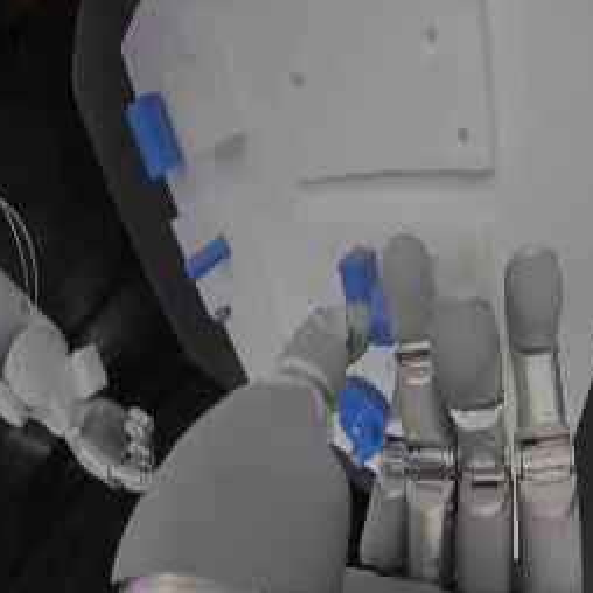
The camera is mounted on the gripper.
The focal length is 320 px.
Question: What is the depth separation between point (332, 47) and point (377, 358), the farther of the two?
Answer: Along the optical axis, point (377, 358) lies beyond point (332, 47) by 7.1cm.

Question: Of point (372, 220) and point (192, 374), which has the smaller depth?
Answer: In the depth comparison of point (372, 220) and point (192, 374), the closer one is point (372, 220).

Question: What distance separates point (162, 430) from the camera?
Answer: The distance from the camera to point (162, 430) is 119.0cm.

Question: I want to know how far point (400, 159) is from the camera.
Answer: From the viewpoint of this photo, point (400, 159) is 13.2cm away.

